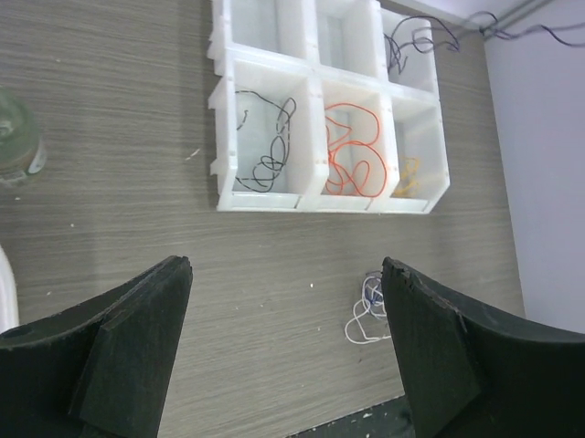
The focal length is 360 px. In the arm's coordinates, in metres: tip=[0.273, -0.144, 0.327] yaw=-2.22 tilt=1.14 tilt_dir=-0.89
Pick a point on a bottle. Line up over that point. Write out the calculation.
Bottle: pixel (23, 154)
Where the gripper would land: (162, 283)
Gap right in the image ~ -0.132 m
Gap up in the image ~ 0.099 m
Image right, in the arm's axes = (cos(yaw), sin(yaw)) = (cos(-2.22), sin(-2.22)) = (-0.605, -0.797)
Image up, in the arm's axes = (-sin(yaw), cos(yaw)) = (0.797, -0.605)
Move = gap right * image right + gap up * image up = -0.132 * (-0.605, -0.797) + 0.099 * (0.797, -0.605) = (0.159, 0.045) m
Goal = tip + move = (0.273, -0.144) + (0.159, 0.045) = (0.432, -0.099) m
Distance to move = sqrt(0.159**2 + 0.045**2) = 0.165 m
Lined up to begin with (within 0.02 m)? 0.165 >= 0.02, so no
